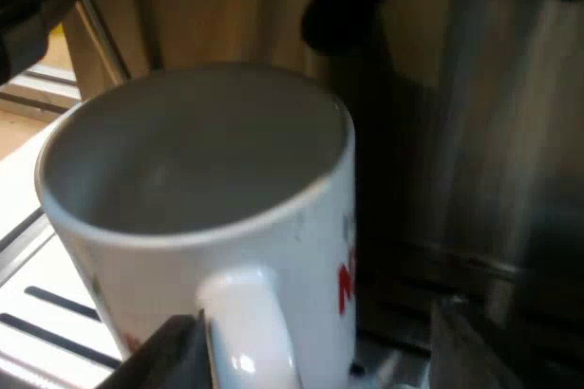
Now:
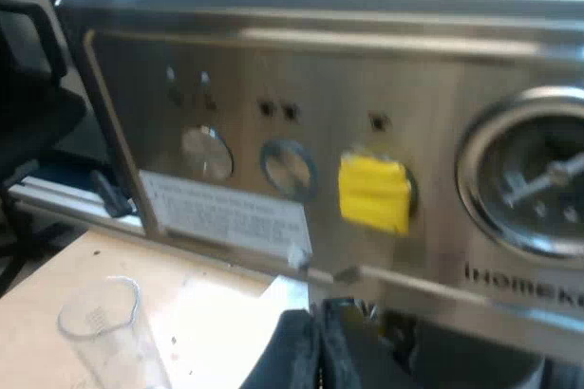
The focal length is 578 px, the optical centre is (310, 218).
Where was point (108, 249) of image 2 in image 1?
out of view
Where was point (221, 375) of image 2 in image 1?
out of view
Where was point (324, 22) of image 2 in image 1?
out of view
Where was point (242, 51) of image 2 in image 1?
out of view
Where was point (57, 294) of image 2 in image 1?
out of view
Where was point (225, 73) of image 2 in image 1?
out of view
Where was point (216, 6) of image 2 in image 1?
out of view
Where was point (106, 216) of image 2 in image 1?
out of view
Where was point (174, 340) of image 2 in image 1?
out of view
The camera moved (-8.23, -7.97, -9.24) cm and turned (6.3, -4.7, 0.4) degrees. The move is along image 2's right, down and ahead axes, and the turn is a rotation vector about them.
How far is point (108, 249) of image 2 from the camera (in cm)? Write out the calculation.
In image 1: out of view, so can't triangulate
Depth ≈ 63.1 cm
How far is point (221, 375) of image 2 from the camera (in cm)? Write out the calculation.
In image 1: out of view, so can't triangulate
Depth ≈ 40.2 cm
